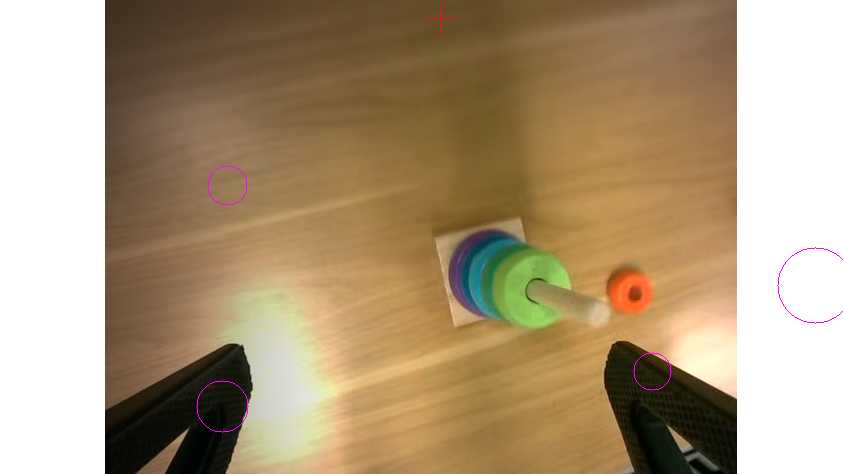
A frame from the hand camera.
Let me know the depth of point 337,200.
roughly 0.34 m
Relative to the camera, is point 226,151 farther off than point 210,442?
yes
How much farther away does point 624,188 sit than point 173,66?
roughly 0.08 m
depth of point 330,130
roughly 0.34 m
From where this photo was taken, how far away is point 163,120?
roughly 0.31 m
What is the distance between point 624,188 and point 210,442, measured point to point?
roughly 0.42 m
